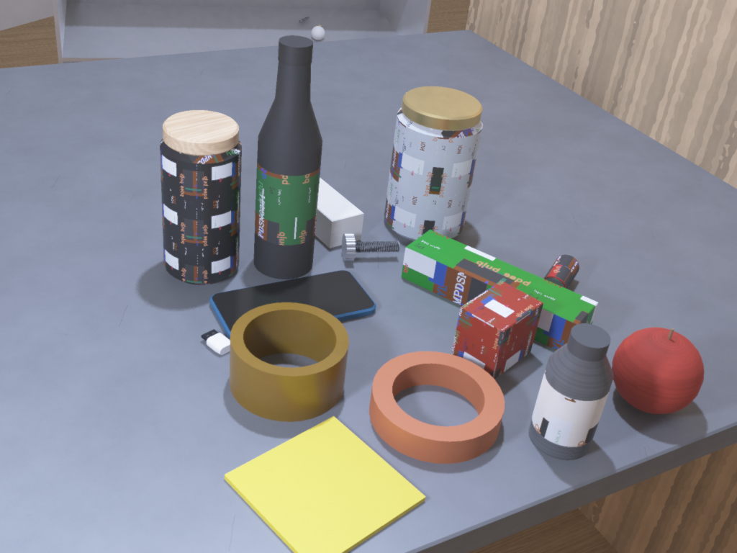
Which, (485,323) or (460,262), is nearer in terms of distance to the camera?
(485,323)

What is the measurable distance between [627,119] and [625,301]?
1.584 feet

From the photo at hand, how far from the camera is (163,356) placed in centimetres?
75.1

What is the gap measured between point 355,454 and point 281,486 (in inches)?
2.56

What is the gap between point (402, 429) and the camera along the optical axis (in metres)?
0.672

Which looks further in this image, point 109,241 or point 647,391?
point 109,241

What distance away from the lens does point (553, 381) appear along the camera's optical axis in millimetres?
667

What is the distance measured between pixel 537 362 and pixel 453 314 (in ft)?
0.317

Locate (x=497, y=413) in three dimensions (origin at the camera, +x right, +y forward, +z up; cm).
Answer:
(10.3, 69.8, -10.9)

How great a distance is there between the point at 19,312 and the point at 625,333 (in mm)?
566

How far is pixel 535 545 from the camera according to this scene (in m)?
1.495

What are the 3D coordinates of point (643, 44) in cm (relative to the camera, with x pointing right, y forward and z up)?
(38.7, 123.3, 32.8)

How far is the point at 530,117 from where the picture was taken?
1272 millimetres

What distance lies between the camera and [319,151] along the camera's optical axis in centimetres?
80.9

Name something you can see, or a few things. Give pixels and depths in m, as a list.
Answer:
- box [482,272]: 0.843 m
- plug [216,341]: 0.760 m

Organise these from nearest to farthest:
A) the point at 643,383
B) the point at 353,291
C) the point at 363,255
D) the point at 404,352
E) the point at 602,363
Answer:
the point at 602,363 → the point at 643,383 → the point at 404,352 → the point at 353,291 → the point at 363,255

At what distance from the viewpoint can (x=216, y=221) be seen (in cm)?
80.2

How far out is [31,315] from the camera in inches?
30.64
